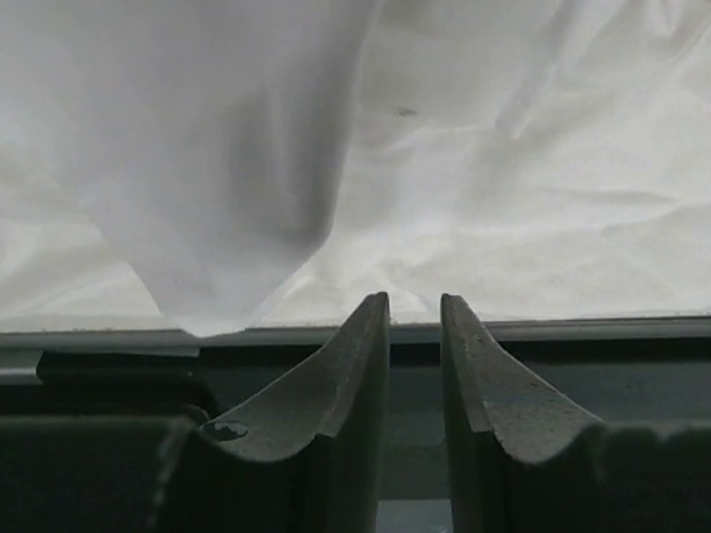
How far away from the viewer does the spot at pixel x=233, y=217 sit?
Depth: 15.7 centimetres.
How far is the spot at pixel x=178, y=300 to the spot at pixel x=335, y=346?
~7.4 centimetres
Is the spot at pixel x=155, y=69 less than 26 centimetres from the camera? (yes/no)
Yes.
